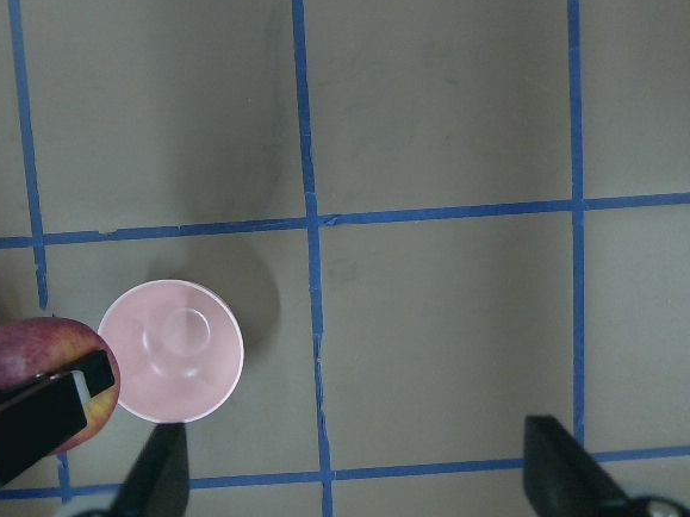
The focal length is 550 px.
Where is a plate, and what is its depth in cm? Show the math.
Location: (172, 335)
Edge pixels: (154, 281), (195, 419)
Apparent size = sqrt((195 - 154)^2 + (419 - 281)^2) = 144 px
Actual size: about 12.0 cm
Depth = focal length * actual size / apparent size = 550 * 12.0 / 144 = 45.8 cm
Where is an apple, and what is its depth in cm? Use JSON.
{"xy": [18, 350], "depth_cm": 28.1}
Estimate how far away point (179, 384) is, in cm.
49.4
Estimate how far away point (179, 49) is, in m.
0.474
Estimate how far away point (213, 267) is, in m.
0.496
